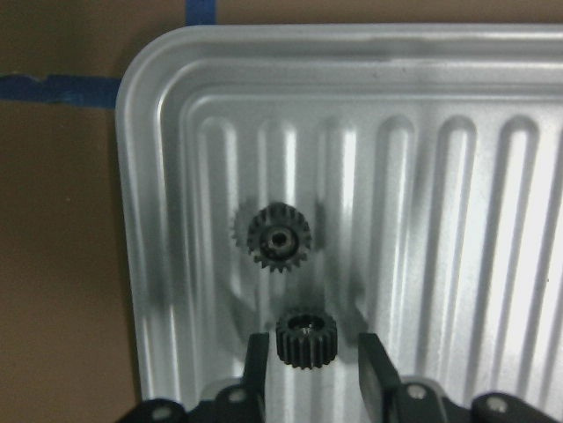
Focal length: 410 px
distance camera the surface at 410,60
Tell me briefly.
The surface at 410,60 is at a depth of 13.1 centimeters.

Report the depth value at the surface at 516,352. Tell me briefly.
The range from the camera to the surface at 516,352 is 15.6 centimeters.

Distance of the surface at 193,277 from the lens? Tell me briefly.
Seen from the camera, the surface at 193,277 lies at a depth of 15.2 centimeters.

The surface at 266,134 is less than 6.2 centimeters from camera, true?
nope

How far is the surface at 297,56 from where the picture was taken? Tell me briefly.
Along the camera's viewing axis, the surface at 297,56 is 13.1 centimeters out.

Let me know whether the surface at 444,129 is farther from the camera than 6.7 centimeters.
yep

